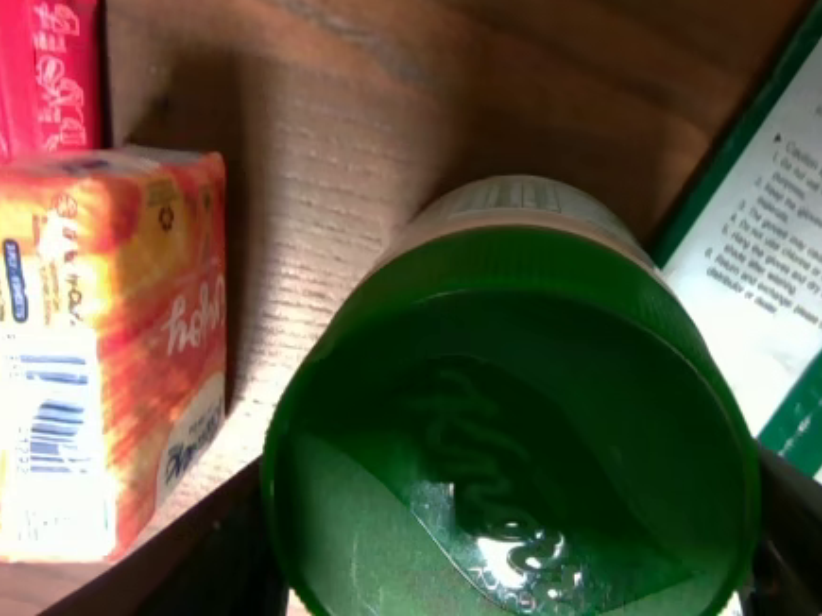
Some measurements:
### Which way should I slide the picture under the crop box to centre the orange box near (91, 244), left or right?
Right

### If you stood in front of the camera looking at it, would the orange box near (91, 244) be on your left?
No

